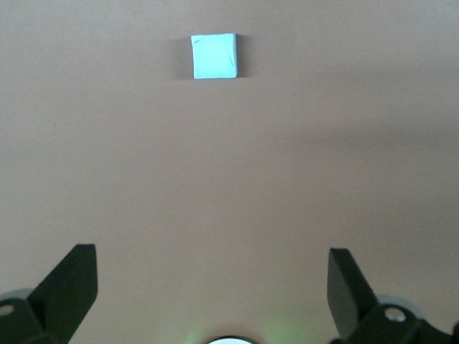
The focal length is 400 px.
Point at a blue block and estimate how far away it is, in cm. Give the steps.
Pixel: (215, 51)
Edges: (213, 35), (215, 79)
Apparent span = sqrt((215 - 213)^2 + (79 - 35)^2) = 44 px
Real span ≈ 6.0 cm
Distance from the camera = focal length * real span / apparent span = 400 * 6.0 / 44 = 54.5 cm
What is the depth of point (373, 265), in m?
0.676
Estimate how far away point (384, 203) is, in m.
0.650
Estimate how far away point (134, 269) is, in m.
0.690
